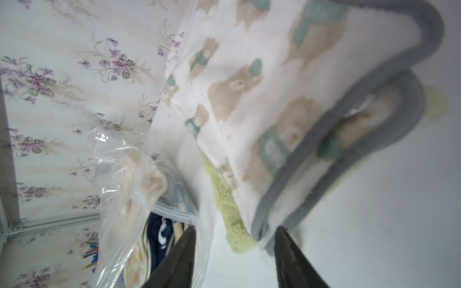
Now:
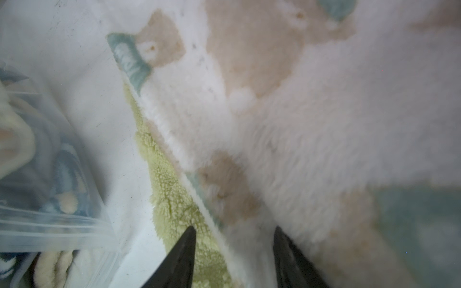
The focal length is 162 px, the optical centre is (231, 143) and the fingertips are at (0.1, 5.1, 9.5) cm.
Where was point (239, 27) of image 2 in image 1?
[217, 98]
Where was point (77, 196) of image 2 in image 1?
[185, 204]
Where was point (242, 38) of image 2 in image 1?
[218, 102]
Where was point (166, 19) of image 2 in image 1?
[201, 106]
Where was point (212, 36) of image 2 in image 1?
[212, 106]
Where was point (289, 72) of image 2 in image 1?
[234, 108]
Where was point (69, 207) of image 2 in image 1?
[182, 209]
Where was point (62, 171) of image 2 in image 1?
[178, 193]
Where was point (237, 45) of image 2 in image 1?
[218, 105]
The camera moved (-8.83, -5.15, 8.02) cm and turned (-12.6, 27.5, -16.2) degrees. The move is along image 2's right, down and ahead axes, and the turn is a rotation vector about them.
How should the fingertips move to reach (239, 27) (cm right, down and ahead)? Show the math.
In image 1: (217, 98)
Lens distortion: small
Corrected for the turn = (217, 98) rotated by (12.6, -27.5, 16.2) degrees = (147, 29)
Parallax in x = 147 − 239 = -92 px
Pixels from centre = 147 − 231 = -84 px
Depth = (focal length × move right − pixels from centre × move ahead) ÷ parallax = (162 × (-8.83) − (-84) × 8.02) ÷ (-92) = (-1430.46 − (-673.68)) ÷ (-92) = -756.78 ÷ (-92) = 8.2 cm
Right of the camera ≈ 0.4 cm
Down from the camera ≈ -5.5 cm
Offset = (right, down, depth) − fingertips = (0.4, -5.5, 8.2) − (0.1, 5.1, 9.5) = (0.3, -10.6, -1.3) cm
Would closing now pinch that exact spot? no
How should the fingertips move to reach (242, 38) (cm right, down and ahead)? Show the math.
In image 1: (218, 102)
Lens distortion: small
Corrected for the turn = (218, 102) rotated by (12.6, -27.5, 16.2) degrees = (147, 35)
Parallax in x = 147 − 242 = -95 px
Pixels from centre = 147 − 231 = -84 px
Depth = (focal length × move right − pixels from centre × move ahead) ÷ parallax = (162 × (-8.83) − (-84) × 8.02) ÷ (-95) = (-1430.46 − (-673.68)) ÷ (-95) = -756.78 ÷ (-95) = 8.0 cm
Right of the camera ≈ 0.5 cm
Down from the camera ≈ -4.8 cm
Offset = (right, down, depth) − fingertips = (0.5, -4.8, 8.0) − (0.1, 5.1, 9.5) = (0.4, -9.9, -1.5) cm
Would closing now pinch that exact spot? no
